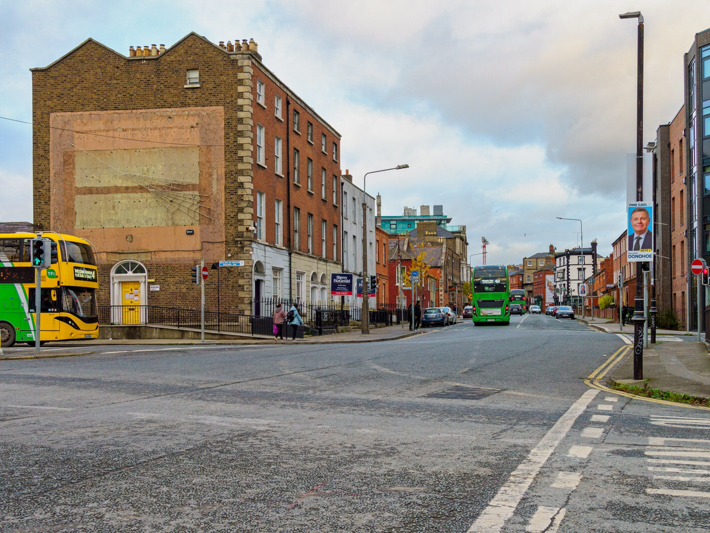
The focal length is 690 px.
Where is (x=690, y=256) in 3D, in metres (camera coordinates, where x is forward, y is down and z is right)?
(42.62, -0.65, 20.76)

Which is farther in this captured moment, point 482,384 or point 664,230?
point 664,230

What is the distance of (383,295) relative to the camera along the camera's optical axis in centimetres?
6309

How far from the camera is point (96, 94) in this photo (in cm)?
3319

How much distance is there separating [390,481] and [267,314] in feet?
95.9

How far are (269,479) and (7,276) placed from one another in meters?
23.4

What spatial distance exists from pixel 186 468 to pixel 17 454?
178 cm

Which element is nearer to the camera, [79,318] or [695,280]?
[79,318]

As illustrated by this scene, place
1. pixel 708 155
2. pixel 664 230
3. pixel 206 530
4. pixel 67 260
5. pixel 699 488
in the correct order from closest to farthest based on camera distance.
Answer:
1. pixel 206 530
2. pixel 699 488
3. pixel 67 260
4. pixel 708 155
5. pixel 664 230

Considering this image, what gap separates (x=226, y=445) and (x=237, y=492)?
1.75m

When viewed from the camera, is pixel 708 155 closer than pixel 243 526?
No

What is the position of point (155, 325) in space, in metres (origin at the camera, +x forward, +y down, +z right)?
(30.70, 2.65, -8.88)

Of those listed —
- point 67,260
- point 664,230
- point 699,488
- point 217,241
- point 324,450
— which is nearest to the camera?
point 699,488

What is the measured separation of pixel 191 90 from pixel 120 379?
22.9 meters

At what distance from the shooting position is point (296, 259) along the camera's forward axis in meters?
38.6

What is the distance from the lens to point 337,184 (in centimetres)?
4759

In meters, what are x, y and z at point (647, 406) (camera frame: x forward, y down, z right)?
(9.48, 1.93, 4.02)

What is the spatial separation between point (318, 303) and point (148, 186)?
14.0m

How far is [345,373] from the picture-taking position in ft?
45.7

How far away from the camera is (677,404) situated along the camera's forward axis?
9.79m

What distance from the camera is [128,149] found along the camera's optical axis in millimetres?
32812

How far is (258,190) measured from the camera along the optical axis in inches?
1330

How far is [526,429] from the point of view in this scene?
7.57 meters
